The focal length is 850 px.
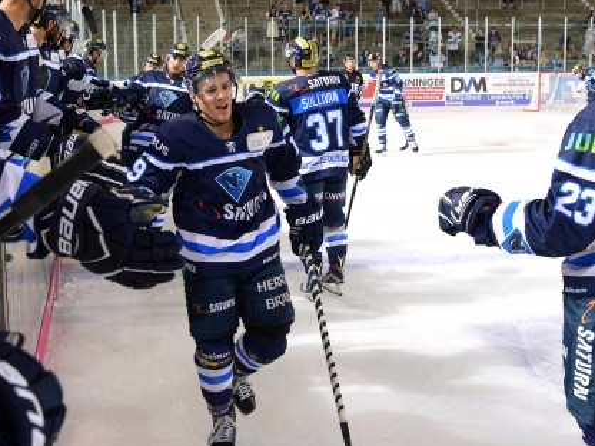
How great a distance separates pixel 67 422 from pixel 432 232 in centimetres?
393

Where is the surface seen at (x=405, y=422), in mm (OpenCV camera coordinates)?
(413, 766, 3328)

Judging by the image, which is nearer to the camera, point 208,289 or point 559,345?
point 208,289

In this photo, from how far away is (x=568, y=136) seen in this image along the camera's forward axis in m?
2.24

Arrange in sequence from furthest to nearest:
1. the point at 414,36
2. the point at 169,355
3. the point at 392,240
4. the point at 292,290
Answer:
the point at 414,36 > the point at 392,240 > the point at 292,290 > the point at 169,355

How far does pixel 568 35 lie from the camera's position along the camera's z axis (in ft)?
64.3

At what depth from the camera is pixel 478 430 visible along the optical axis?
10.7 feet

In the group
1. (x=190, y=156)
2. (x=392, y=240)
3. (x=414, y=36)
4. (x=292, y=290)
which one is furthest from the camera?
(x=414, y=36)

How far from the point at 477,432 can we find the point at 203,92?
1637 millimetres

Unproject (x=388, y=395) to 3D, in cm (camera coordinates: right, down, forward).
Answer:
(37, 71, 358)

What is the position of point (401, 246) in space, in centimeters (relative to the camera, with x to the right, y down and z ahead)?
(74, 17, 618)

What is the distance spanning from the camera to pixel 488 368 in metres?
3.91

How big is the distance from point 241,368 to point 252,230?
1.92ft

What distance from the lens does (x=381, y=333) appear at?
172 inches

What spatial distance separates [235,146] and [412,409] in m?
1.27

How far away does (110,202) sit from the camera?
138 cm

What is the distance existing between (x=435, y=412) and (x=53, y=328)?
2.06 m

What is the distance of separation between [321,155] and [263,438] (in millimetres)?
2282

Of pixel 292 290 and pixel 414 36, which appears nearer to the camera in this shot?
pixel 292 290

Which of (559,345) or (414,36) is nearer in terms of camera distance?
(559,345)

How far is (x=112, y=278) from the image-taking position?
1.39 m

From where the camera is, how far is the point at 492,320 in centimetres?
457

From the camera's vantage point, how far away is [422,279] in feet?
17.5
